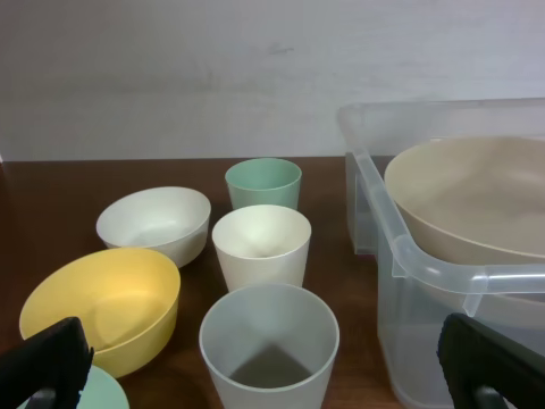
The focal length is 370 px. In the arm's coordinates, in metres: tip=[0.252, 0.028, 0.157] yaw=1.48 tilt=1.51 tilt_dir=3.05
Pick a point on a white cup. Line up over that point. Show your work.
White cup: at (260, 234)
Spot straight below the gripper: below the image
Offset right in the image ≈ -0.012 m
Offset up in the image ≈ 0.209 m
Image right, in the arm's axes = (cos(yaw), sin(yaw)) = (cos(1.48), sin(1.48)) = (0.091, 0.996)
Image up, in the arm's axes = (-sin(yaw), cos(yaw)) = (-0.996, 0.091)
Move = offset right · image right + offset up · image up = -0.012 · (0.091, 0.996) + 0.209 · (-0.996, 0.091) = (-0.209, 0.007) m
New position = tip + move = (0.252, 0.028) + (-0.209, 0.007) = (0.043, 0.035) m
Length of the move = √((-0.209)² + 0.007²) = 0.209 m
Lined up already (within 0.02 m)? 0.209 ≥ 0.02, so no
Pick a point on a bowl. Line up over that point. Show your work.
Bowl: at (114, 289)
Spot straight below the gripper: below the image
Offset right in the image ≈ -0.151 m
Offset up in the image ≈ 0.192 m
Image right, in the arm's axes = (cos(yaw), sin(yaw)) = (cos(1.48), sin(1.48)) = (0.091, 0.996)
Image up, in the arm's axes = (-sin(yaw), cos(yaw)) = (-0.996, 0.091)
Move = offset right · image right + offset up · image up = -0.151 · (0.091, 0.996) + 0.192 · (-0.996, 0.091) = (-0.205, -0.133) m
New position = tip + move = (0.252, 0.028) + (-0.205, -0.133) = (0.047, -0.105) m
Length of the move = √((-0.205)² + (-0.133)²) = 0.244 m
Lined up already (within 0.02 m)? 0.244 ≥ 0.02, so no
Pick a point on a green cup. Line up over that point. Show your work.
Green cup: at (262, 180)
Spot straight below the gripper: below the image
Offset right in the image ≈ -0.012 m
Offset up in the image ≈ 0.304 m
Image right, in the arm's axes = (cos(yaw), sin(yaw)) = (cos(1.48), sin(1.48)) = (0.091, 0.996)
Image up, in the arm's axes = (-sin(yaw), cos(yaw)) = (-0.996, 0.091)
Move = offset right · image right + offset up · image up = -0.012 · (0.091, 0.996) + 0.304 · (-0.996, 0.091) = (-0.304, 0.016) m
New position = tip + move = (0.252, 0.028) + (-0.304, 0.016) = (-0.052, 0.044) m
Length of the move = √((-0.304)² + 0.016²) = 0.304 m
Lined up already (within 0.02 m)? 0.304 ≥ 0.02, so no
